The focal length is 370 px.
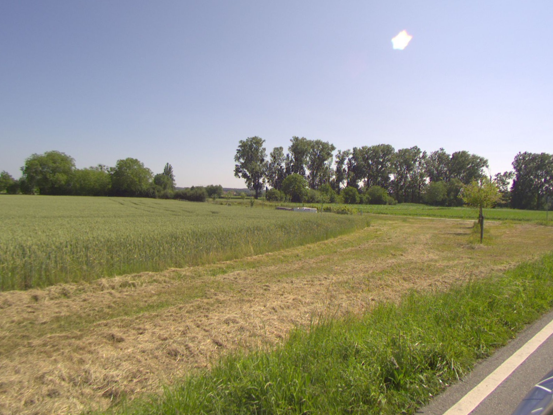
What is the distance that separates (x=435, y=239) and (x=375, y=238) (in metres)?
3.36

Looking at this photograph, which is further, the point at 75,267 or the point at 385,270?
the point at 385,270

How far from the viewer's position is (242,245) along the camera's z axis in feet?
41.9

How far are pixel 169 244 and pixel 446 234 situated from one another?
19.4 m

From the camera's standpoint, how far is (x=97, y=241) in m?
9.53

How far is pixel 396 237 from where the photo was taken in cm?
2103

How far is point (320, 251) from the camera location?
14.6 m

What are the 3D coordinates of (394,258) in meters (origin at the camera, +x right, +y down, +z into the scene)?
(4.17, 1.74, 13.34)

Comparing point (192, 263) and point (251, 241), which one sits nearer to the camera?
point (192, 263)

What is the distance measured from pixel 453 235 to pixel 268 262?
16.0 metres

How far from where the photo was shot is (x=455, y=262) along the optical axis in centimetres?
1309

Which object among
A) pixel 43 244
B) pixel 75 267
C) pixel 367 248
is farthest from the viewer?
pixel 367 248

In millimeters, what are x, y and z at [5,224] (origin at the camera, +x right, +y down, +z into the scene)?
(-10693, 667, 13809)

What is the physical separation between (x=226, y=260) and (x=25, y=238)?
5544 mm

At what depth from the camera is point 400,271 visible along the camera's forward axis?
10.8 m

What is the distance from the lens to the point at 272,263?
11569 mm

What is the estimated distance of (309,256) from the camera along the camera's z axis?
13.2 meters

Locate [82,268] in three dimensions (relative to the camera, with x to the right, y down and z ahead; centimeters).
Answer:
(-457, 138, 834)

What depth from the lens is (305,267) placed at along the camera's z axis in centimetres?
1123

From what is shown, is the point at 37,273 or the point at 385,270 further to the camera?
the point at 385,270

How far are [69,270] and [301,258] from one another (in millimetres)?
7332

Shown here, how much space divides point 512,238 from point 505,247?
15.5 feet

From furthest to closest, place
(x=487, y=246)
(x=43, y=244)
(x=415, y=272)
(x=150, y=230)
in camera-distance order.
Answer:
(x=487, y=246)
(x=150, y=230)
(x=415, y=272)
(x=43, y=244)
